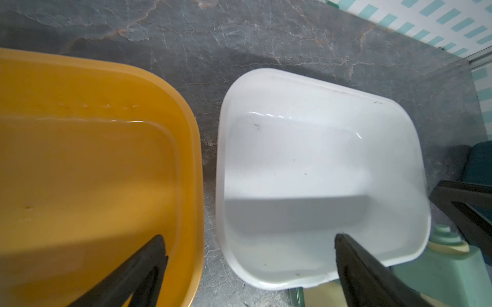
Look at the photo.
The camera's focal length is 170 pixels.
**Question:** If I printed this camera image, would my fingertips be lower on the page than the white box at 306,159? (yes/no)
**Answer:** Yes.

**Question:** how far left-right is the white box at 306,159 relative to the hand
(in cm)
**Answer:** Close to 7.5 cm to the right.

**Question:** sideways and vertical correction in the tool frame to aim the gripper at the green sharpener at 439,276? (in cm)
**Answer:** It's 21.8 cm to the right and 12.2 cm down in the gripper's frame.

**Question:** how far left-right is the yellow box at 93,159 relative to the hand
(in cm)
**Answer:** Close to 13.3 cm to the left.

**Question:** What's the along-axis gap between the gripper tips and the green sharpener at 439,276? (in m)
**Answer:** Looks like 0.051 m.

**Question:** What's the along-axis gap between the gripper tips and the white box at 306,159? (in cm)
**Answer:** 13.1 cm more.

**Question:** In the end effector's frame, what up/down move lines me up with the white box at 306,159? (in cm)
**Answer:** The up/down offset of the white box at 306,159 from the tool axis, in the tool frame, is 2.4 cm down.

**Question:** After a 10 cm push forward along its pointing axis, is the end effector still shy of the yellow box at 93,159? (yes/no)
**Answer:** No.

